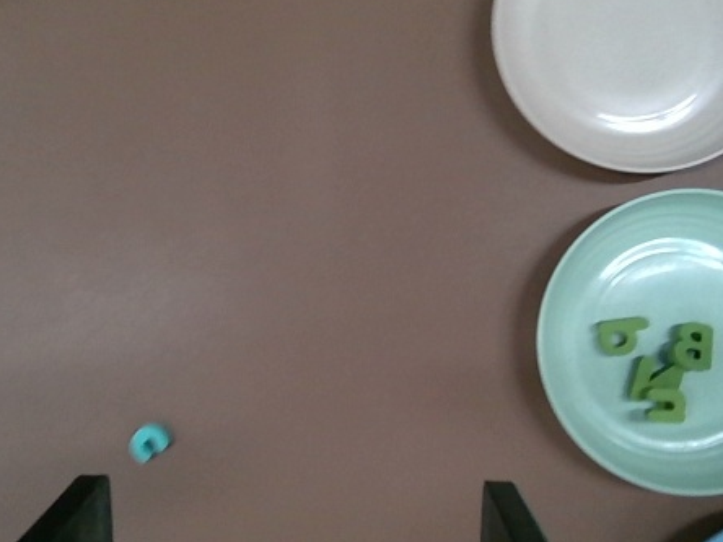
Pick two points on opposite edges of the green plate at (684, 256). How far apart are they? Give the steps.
Actual size ~ 19.7 cm
Opposite edges: (695, 191), (695, 493)
Apparent size = 493 - 191 = 302 px
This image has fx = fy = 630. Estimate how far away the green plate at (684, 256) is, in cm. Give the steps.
Depth = focal length * actual size / apparent size = 630 * 19.7 / 302 = 41.1 cm
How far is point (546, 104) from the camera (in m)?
0.431
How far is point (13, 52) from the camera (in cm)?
47.2
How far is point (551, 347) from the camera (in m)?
0.421
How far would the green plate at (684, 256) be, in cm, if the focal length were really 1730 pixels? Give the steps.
Depth = focal length * actual size / apparent size = 1730 * 19.7 / 302 = 112.9 cm
